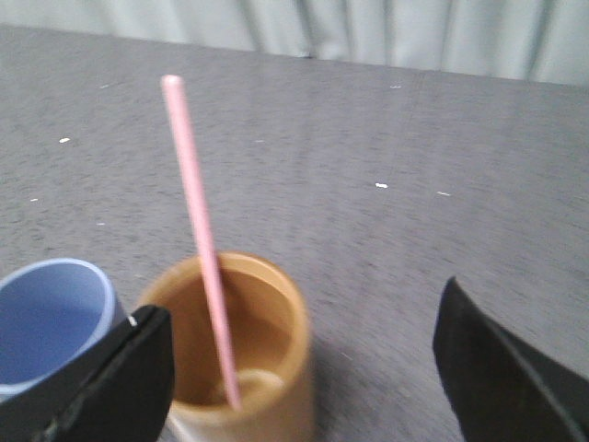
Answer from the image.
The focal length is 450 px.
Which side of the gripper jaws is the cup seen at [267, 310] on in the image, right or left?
left

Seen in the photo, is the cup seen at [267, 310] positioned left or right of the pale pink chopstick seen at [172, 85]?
right

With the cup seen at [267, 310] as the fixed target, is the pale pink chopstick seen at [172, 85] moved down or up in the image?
down

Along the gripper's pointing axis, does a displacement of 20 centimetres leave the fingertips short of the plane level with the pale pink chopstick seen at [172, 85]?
no

